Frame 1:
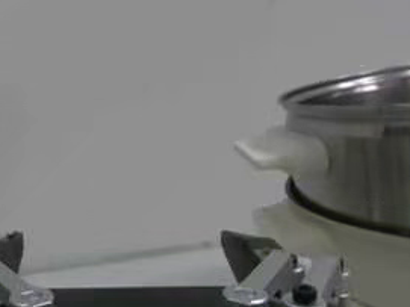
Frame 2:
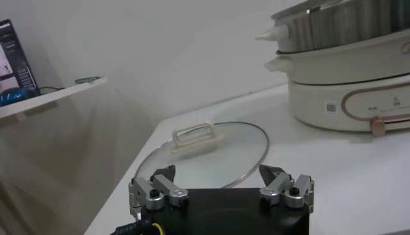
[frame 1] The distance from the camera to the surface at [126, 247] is 0.708 metres.
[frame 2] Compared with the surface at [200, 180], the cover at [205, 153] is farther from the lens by 0.085 metres.
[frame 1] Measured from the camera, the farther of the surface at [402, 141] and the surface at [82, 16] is the surface at [82, 16].
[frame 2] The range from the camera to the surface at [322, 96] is 0.349 metres.
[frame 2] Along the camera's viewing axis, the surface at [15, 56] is 0.690 metres out.
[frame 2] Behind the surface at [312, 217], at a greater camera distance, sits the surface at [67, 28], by 0.495 metres.
